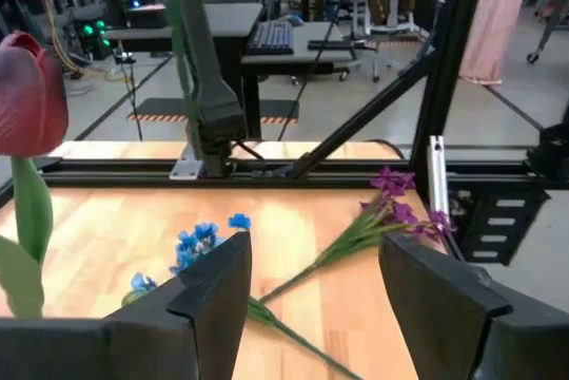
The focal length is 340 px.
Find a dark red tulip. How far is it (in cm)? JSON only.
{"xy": [15, 110], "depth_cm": 12.7}
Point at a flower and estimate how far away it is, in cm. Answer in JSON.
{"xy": [240, 221], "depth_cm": 49.7}
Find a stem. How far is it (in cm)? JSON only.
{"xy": [292, 283], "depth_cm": 44.3}
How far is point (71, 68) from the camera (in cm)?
379.5
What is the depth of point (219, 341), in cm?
7.4
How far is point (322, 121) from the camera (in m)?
2.859
